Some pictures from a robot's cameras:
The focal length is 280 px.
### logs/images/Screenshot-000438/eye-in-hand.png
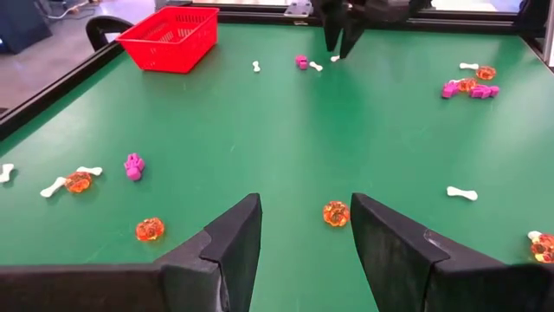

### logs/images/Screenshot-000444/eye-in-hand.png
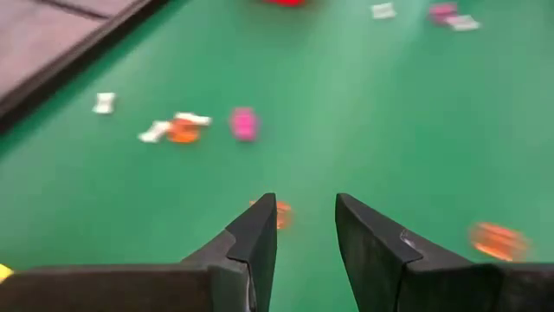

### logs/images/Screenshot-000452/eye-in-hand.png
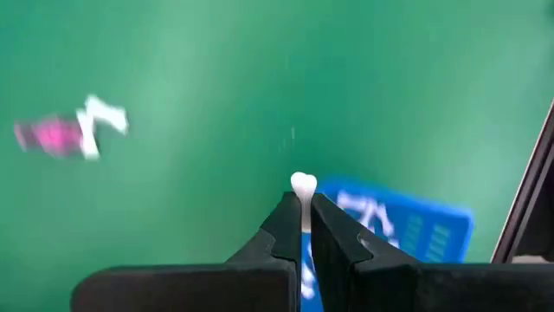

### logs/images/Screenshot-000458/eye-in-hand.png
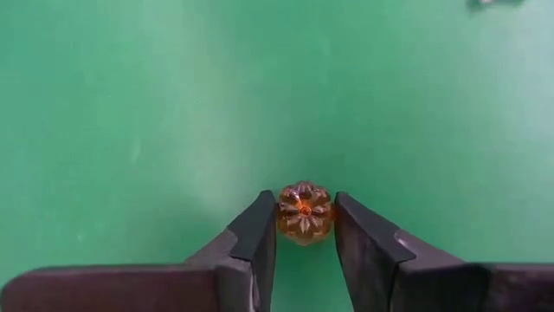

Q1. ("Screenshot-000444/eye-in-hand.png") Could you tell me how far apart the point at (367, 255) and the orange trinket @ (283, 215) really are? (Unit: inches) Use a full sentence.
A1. The distance of the point at (367, 255) from the orange trinket @ (283, 215) is about 5.5in.

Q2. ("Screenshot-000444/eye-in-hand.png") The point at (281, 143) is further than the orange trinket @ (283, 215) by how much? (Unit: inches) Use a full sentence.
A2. The point at (281, 143) is more remote from the camera than the orange trinket @ (283, 215) by 1.5in.

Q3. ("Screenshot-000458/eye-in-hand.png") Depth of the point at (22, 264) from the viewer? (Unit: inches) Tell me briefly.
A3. Measured from the camera, the point at (22, 264) is 4.2in away.

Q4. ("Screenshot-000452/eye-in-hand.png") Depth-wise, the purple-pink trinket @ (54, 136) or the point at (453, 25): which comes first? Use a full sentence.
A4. Between the purple-pink trinket @ (54, 136) and the point at (453, 25), the one that comes first in depth is the purple-pink trinket @ (54, 136).

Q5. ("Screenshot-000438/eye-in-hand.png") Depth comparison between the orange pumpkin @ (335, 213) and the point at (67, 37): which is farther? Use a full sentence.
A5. Of the orange pumpkin @ (335, 213) and the point at (67, 37), the one with the larger depth is the point at (67, 37).

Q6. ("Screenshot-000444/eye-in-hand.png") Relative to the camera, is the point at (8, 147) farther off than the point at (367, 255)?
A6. Yes.

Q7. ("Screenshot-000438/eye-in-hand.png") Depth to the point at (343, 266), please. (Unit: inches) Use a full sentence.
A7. As far as I can tell, the point at (343, 266) is 8.7in from the camera.

